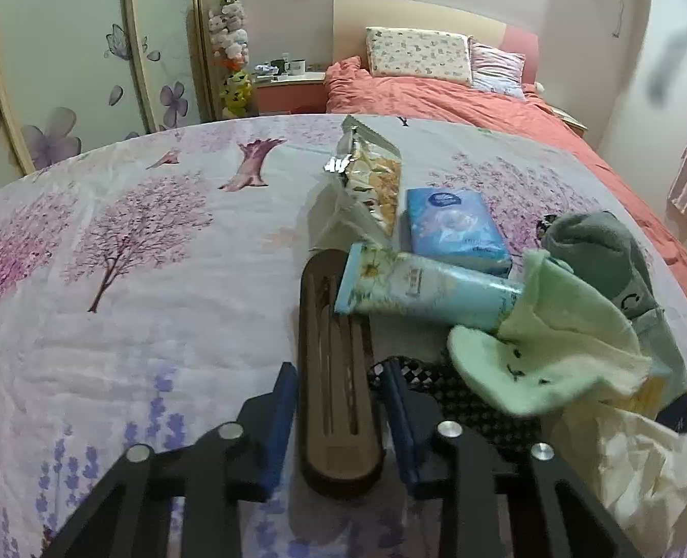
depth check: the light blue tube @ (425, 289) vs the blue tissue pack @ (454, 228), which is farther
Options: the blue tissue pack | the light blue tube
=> the blue tissue pack
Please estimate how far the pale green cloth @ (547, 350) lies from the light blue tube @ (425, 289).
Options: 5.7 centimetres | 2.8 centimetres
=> 5.7 centimetres
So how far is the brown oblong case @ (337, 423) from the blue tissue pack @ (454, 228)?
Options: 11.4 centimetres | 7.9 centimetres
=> 11.4 centimetres
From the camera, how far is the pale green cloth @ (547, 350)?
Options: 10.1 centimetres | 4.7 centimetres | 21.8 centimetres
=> 10.1 centimetres
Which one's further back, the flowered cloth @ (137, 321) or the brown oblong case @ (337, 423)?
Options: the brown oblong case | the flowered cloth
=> the flowered cloth
